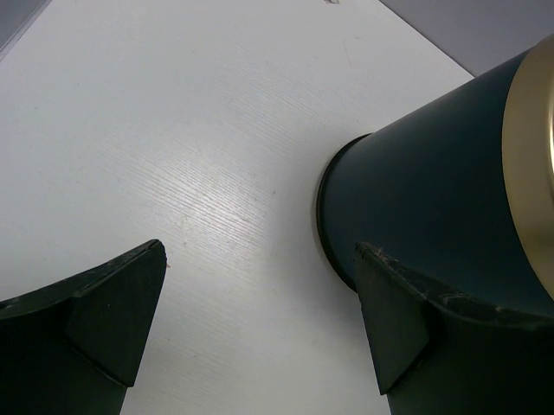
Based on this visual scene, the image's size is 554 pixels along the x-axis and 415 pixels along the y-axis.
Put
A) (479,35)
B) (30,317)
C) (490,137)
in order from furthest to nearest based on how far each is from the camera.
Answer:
(479,35)
(490,137)
(30,317)

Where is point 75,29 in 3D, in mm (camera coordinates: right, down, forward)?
(-216, -202, 374)

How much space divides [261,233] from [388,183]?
167mm

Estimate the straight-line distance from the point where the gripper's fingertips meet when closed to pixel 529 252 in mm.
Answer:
156

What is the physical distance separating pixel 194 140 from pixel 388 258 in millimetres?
324

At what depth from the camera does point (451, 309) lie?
0.247 ft

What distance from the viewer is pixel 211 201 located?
396 millimetres

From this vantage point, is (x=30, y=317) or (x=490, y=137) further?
(x=490, y=137)

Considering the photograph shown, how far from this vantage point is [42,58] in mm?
360

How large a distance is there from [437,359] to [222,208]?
33.8 cm

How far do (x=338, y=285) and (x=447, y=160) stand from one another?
0.775 feet

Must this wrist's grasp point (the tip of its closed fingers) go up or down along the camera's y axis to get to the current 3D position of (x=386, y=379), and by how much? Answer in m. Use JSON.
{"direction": "down", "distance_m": 0.037}

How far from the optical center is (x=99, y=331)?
9.4cm

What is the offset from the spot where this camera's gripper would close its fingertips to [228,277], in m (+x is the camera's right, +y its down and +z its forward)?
(-0.042, 0.061, 0.242)

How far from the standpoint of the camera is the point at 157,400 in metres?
0.35

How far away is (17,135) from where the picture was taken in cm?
34.4

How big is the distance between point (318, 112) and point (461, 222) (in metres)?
0.27

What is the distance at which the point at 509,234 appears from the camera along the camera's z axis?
0.20m

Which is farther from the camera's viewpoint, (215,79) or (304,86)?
(304,86)

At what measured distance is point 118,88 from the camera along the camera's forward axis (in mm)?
379

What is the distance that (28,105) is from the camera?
35.0 cm

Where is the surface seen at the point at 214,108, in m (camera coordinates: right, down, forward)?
(-0.068, -0.124, 0.411)

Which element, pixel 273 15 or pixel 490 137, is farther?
pixel 273 15

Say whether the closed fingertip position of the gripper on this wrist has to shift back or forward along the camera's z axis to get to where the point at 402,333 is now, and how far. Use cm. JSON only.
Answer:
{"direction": "back", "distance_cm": 5.6}

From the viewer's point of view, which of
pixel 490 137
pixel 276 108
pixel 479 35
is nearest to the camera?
pixel 490 137

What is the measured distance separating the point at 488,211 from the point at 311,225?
23.9 cm

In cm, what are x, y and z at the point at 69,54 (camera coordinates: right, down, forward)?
(-22.0, -17.2, 36.9)
